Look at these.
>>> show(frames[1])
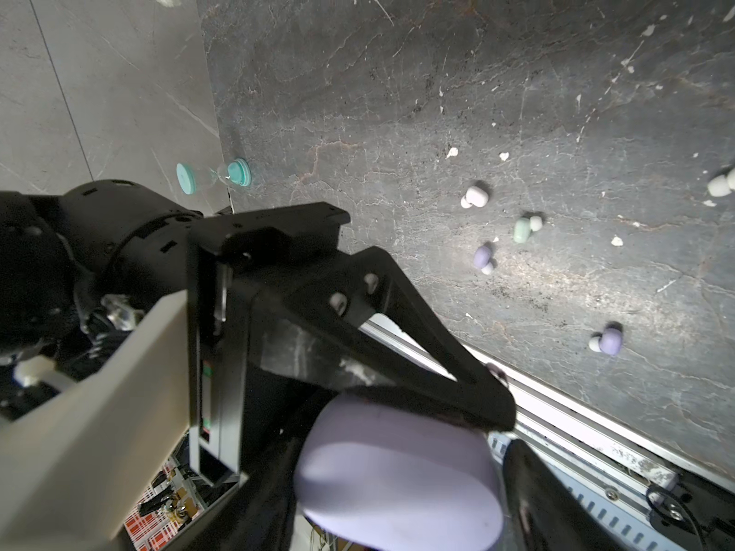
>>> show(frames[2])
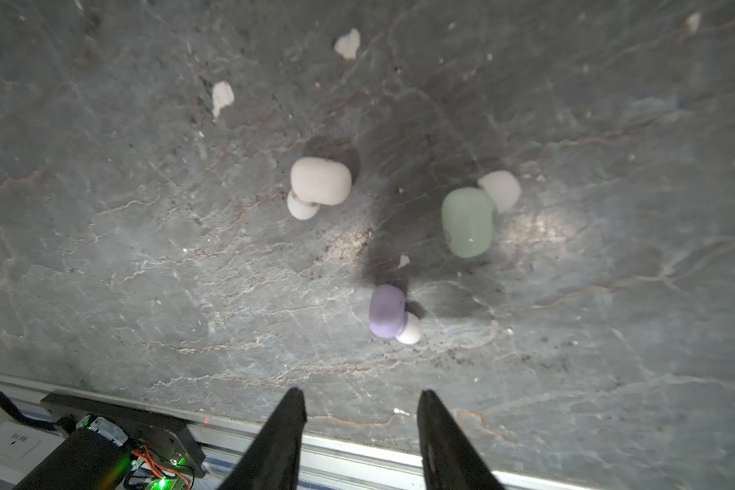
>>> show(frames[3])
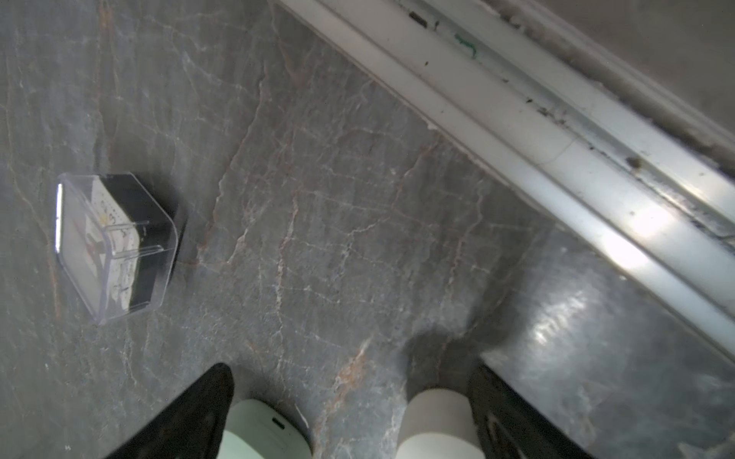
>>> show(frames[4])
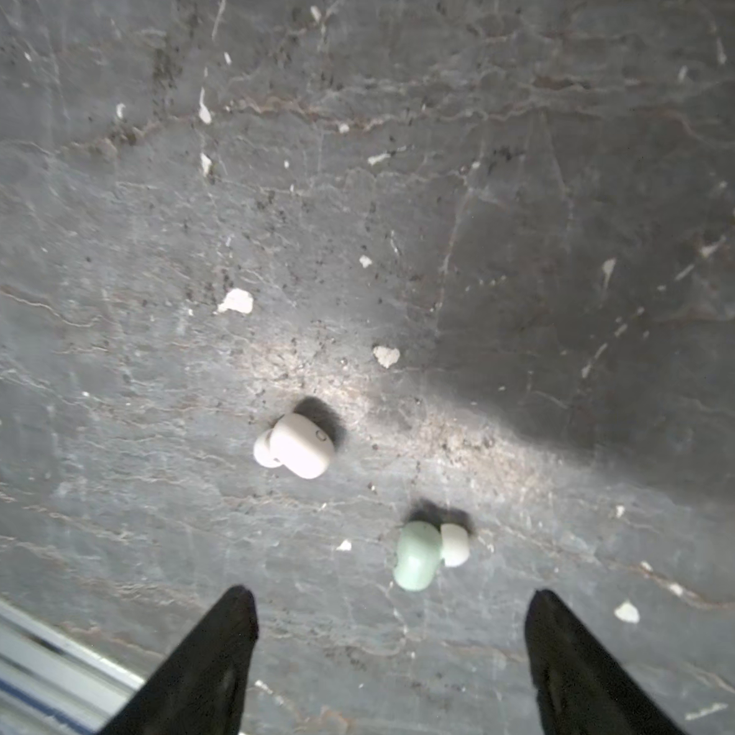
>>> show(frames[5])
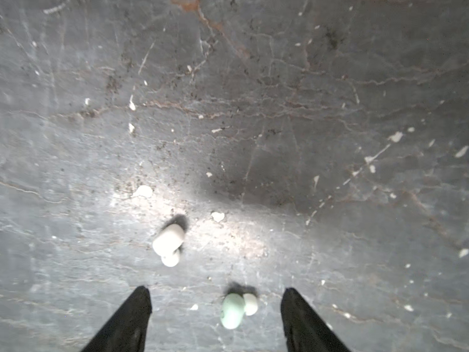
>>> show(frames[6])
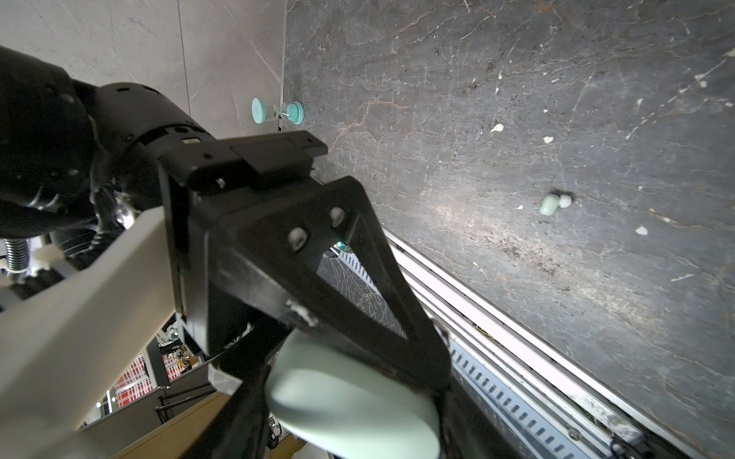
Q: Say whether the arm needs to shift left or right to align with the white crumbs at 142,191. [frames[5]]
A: left
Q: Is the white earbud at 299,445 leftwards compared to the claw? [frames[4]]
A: yep
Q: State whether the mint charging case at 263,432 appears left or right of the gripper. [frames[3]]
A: left
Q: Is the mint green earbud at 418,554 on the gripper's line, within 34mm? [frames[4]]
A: yep
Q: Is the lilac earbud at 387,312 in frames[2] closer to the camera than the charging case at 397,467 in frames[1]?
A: nope
